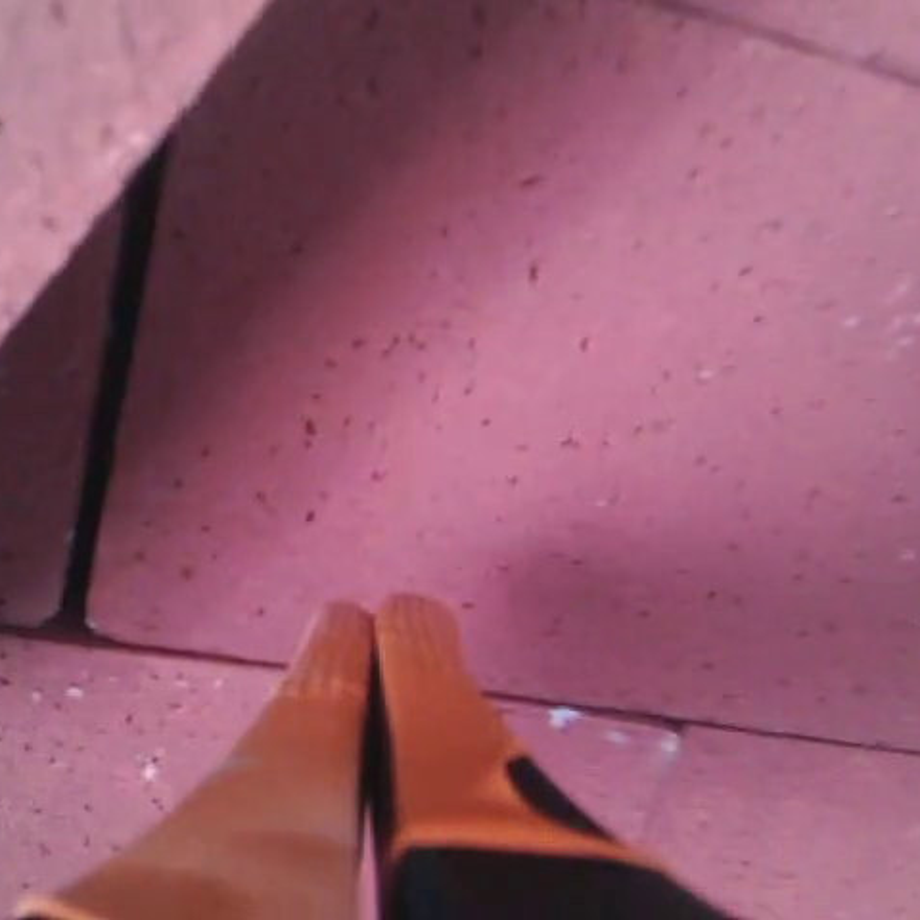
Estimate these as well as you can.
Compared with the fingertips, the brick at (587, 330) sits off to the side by 3.3 centimetres right.
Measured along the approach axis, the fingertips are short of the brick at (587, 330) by 4.3 centimetres.
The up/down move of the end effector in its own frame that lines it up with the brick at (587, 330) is 3.3 centimetres up.
